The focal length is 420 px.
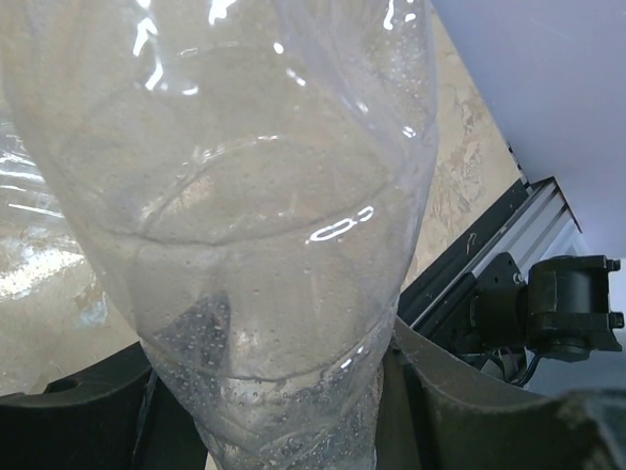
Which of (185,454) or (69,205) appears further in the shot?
(69,205)

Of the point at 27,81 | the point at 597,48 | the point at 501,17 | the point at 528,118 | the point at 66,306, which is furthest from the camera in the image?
the point at 528,118

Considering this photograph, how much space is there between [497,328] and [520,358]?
3.66 inches

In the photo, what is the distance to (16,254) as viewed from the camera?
0.26 meters

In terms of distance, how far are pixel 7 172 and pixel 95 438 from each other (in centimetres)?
28.0

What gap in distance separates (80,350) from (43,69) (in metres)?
0.21

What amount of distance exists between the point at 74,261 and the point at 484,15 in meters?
0.59

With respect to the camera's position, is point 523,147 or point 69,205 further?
point 523,147

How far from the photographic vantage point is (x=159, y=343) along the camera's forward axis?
3.82 inches

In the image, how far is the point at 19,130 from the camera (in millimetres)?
284

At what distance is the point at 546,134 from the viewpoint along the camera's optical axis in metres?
0.60

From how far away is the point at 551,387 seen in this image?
51.5cm

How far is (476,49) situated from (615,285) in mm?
416

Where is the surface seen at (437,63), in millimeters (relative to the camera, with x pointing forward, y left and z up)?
(549, -166, 228)

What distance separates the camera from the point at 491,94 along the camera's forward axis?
619 millimetres

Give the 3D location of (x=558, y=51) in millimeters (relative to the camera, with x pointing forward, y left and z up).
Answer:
(535, -320, 239)

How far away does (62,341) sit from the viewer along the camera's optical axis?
10.47 inches

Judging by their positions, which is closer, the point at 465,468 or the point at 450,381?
the point at 465,468

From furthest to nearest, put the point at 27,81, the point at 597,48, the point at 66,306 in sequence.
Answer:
the point at 597,48
the point at 27,81
the point at 66,306

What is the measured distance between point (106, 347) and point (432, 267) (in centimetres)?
32.8

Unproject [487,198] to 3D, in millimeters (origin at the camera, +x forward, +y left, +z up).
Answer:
(544, -231, 49)

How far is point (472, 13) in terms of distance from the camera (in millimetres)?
584

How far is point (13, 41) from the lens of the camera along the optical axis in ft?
0.99
